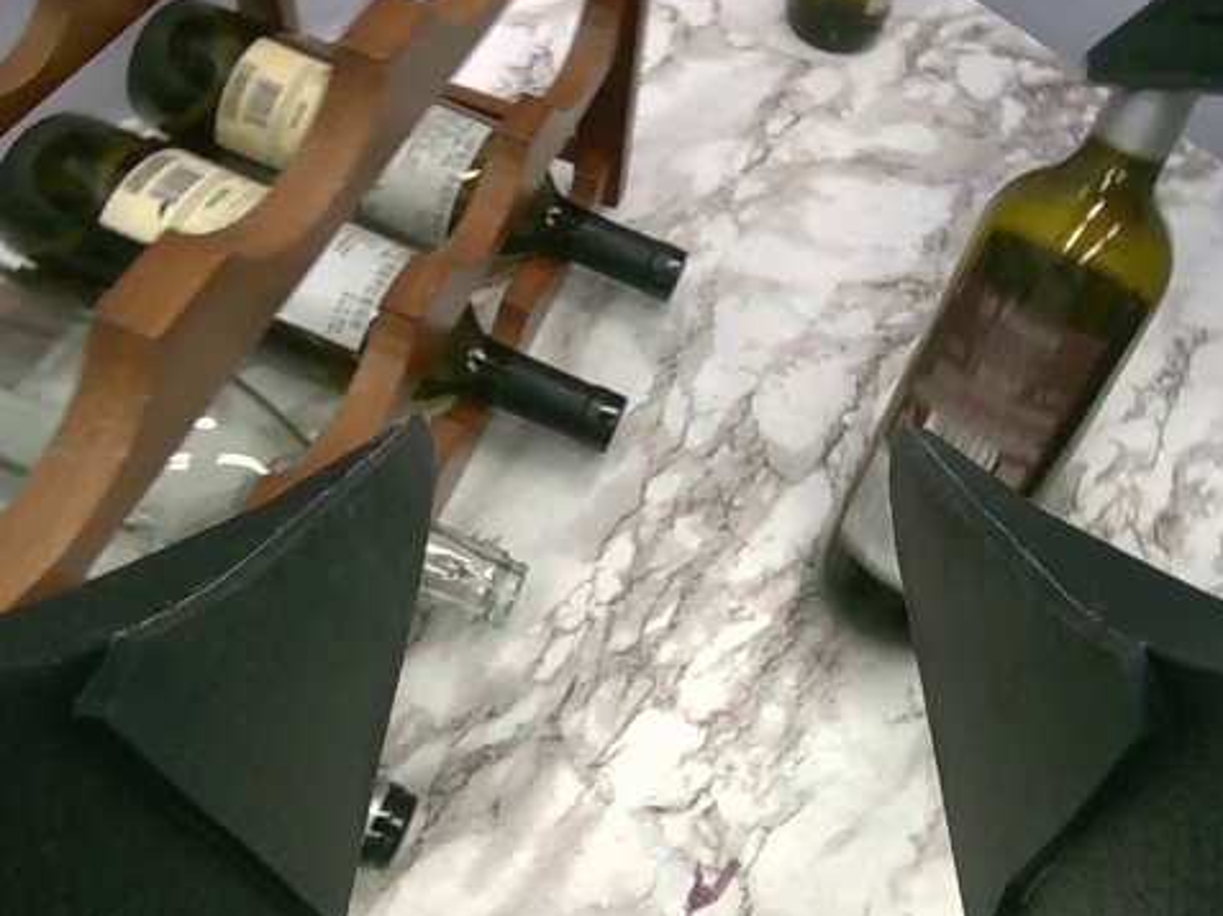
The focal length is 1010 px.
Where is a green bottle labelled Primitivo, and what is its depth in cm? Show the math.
Position in the image: (1060, 286)
Endpoints: (940, 307), (1097, 400)
Span in the image = sqrt((1097 - 940)^2 + (400 - 307)^2) = 182 px
Physical span: about 6.5 cm
Depth = focal length * physical span / span in the image = 1010 * 6.5 / 182 = 36.1 cm
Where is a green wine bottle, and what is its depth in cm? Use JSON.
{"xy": [216, 80], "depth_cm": 50.0}
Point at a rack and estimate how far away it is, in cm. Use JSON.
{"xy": [175, 327], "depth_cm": 20.3}
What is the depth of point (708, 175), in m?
0.619
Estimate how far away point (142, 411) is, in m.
0.201
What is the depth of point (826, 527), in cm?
48.9
